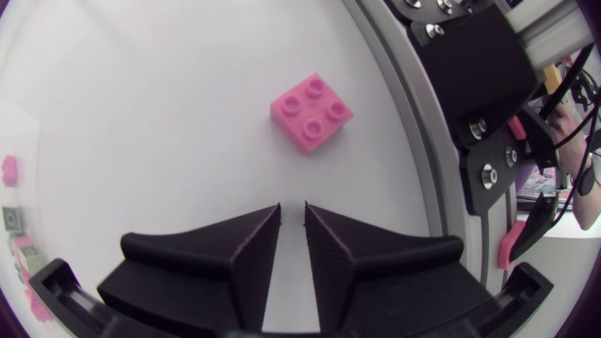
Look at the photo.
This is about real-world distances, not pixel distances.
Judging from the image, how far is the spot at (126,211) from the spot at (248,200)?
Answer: about 8.4 cm
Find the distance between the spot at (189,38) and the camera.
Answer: about 12.3 cm
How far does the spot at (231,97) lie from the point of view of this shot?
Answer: about 12.1 cm
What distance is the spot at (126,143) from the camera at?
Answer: about 10.9 cm
